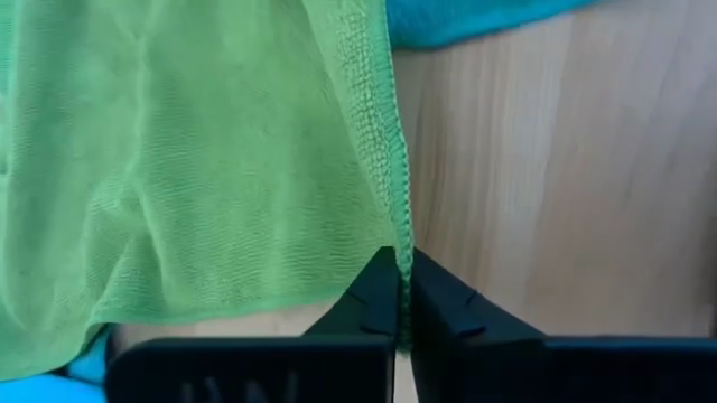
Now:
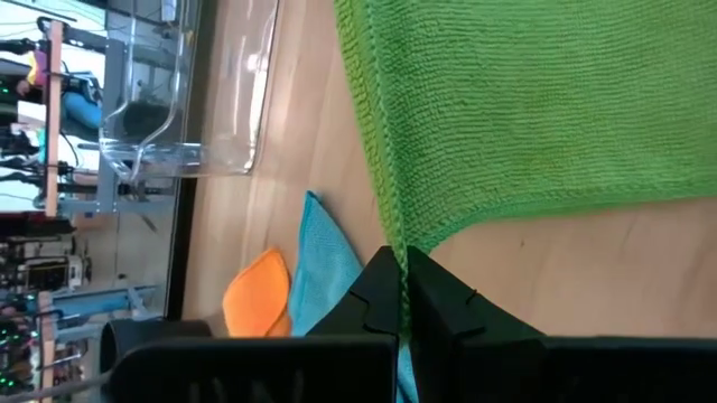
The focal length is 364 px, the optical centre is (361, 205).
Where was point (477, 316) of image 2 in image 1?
on the gripper
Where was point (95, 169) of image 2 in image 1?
out of view
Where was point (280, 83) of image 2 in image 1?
out of view
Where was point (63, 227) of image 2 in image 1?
out of view
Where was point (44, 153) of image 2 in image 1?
out of view
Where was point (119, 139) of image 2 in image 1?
out of view
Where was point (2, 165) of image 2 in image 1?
out of view
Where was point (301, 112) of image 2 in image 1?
out of view
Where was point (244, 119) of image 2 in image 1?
out of view
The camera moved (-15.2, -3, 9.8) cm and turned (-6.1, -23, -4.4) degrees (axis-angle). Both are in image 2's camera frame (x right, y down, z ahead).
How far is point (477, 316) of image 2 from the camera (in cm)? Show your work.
Same point in image 1: it moves with the camera, so can't triangulate
Depth by eye ≈ 6.4 cm
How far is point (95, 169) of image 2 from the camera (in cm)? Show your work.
Same point in image 1: out of view, so can't triangulate
Depth by eye ≈ 286.2 cm
